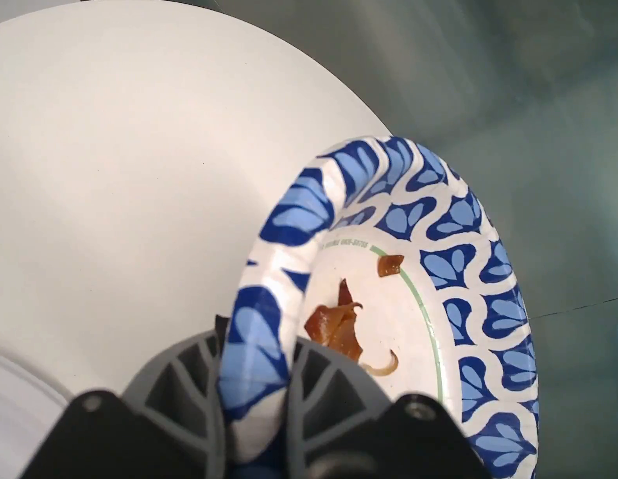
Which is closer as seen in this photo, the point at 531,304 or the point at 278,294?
the point at 278,294

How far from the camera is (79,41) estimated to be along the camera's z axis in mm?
256

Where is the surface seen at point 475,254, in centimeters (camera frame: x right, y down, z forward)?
(8.1, 0.7, 18.8)

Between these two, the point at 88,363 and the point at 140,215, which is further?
the point at 140,215

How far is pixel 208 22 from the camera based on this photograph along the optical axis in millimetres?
383

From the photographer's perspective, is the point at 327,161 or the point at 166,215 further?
the point at 166,215

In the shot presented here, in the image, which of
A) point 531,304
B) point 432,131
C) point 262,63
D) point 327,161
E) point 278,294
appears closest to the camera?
point 278,294

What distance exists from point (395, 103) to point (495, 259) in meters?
0.613

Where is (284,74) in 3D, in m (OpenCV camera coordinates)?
(-0.026, -0.203, 0.458)

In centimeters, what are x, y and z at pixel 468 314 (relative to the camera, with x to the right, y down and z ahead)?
(8.1, 3.8, 19.6)

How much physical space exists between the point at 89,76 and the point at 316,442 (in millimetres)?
295

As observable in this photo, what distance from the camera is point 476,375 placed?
0.194m

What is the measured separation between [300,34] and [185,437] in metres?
0.773

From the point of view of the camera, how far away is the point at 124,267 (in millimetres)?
234

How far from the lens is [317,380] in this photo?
0.326 feet

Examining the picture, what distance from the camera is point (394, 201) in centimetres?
17.6

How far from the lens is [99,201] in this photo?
0.235 m

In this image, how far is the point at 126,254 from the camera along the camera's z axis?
0.238 metres

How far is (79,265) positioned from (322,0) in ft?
2.147

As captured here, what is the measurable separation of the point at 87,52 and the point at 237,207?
0.573 ft

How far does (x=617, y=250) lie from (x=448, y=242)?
2.495 feet

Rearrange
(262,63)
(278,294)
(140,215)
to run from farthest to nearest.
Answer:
(262,63) → (140,215) → (278,294)

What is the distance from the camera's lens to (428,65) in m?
0.670
